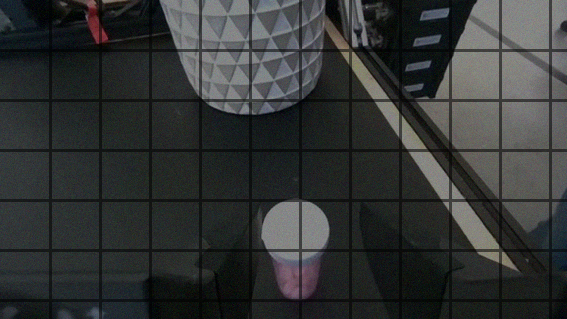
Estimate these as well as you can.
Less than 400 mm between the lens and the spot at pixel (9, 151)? yep
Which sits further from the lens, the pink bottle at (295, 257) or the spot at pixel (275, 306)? the spot at pixel (275, 306)
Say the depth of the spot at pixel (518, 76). 1544 mm
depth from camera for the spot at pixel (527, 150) 1205 mm
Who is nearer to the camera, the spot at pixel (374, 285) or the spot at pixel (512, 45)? the spot at pixel (374, 285)
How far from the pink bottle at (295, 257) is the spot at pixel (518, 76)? 1976 mm
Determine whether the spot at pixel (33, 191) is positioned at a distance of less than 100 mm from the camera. nope
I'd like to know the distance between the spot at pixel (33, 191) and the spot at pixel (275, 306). 199 mm
